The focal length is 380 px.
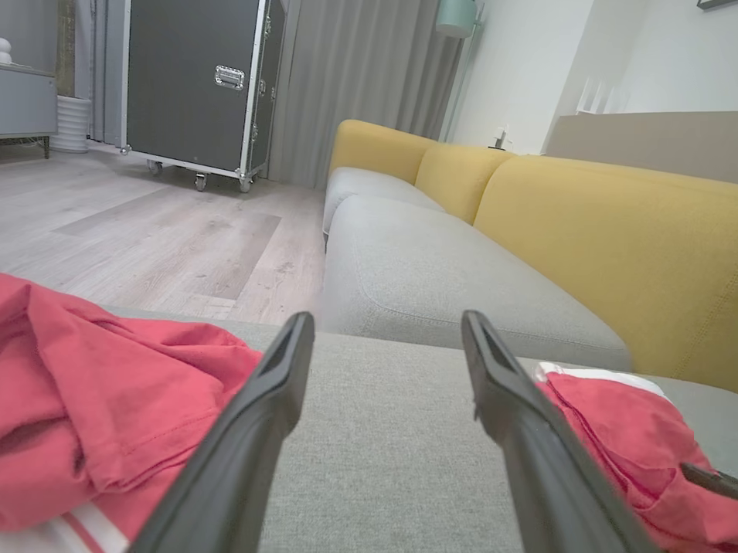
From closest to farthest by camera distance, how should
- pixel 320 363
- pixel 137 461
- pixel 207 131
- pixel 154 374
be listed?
pixel 137 461, pixel 154 374, pixel 320 363, pixel 207 131

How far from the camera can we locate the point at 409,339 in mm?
598

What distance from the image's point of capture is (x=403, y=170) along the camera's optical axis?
270.7 cm

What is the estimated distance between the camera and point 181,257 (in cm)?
141.3

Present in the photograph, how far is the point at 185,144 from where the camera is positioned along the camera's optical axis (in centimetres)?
229.7

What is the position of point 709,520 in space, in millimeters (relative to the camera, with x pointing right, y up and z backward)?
(187, -134, -184)

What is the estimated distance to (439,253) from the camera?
0.87 meters

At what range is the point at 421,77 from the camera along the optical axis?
129.95 inches

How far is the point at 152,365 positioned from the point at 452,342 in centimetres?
47.1

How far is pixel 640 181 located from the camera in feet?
2.85

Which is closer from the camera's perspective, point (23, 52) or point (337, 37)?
point (23, 52)

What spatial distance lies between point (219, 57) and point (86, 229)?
1.28 m

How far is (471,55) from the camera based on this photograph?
3015mm

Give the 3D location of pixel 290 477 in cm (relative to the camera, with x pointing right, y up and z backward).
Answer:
(-4.6, -11.8, -21.7)

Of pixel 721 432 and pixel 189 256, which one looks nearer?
pixel 721 432

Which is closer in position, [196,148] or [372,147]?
[196,148]

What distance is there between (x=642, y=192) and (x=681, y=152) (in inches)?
16.80

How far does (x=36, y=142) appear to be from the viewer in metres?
2.50

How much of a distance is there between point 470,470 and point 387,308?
0.38m

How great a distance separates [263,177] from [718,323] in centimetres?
329.6

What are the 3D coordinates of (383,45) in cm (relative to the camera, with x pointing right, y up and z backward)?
(12.3, 191.9, -318.5)

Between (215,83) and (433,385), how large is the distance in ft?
7.88

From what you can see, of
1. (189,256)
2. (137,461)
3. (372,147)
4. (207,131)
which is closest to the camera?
(137,461)
